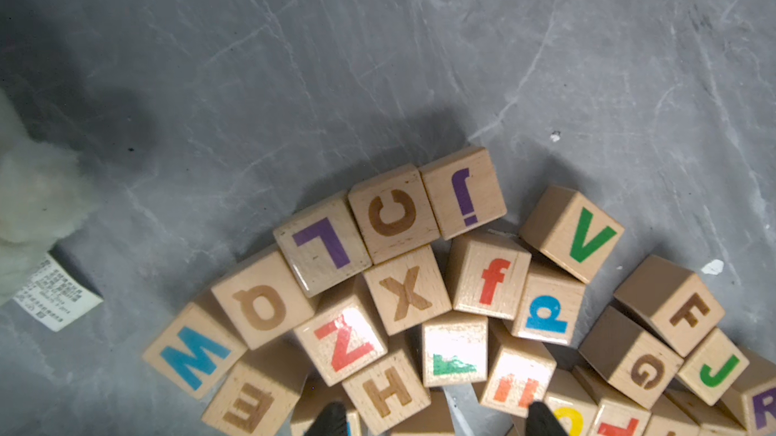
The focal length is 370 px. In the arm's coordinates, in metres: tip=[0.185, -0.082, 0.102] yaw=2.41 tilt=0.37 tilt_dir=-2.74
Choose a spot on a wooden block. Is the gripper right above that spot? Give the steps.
Wooden block: pixel (576, 234)
Where the gripper would land: (417, 317)
Error right in the picture ≈ 0.069 m
Error up in the picture ≈ 0.031 m
Picture right, in the arm's axes = (cos(yaw), sin(yaw)) = (cos(2.41), sin(2.41)) = (-0.744, 0.668)
Picture up, in the arm's axes = (-sin(yaw), cos(yaw)) = (-0.668, -0.744)
Move = error right × picture right + error up × picture up = 0.069 × (-0.744, 0.668) + 0.031 × (-0.668, -0.744) = (-0.072, 0.023) m
Goal = tip + move = (0.185, -0.082) + (-0.072, 0.023) = (0.113, -0.059) m
Length of the move = √((-0.072)² + 0.023²) = 0.076 m
Lined up (within 0.02 m)? 0.076 ≥ 0.02, so no
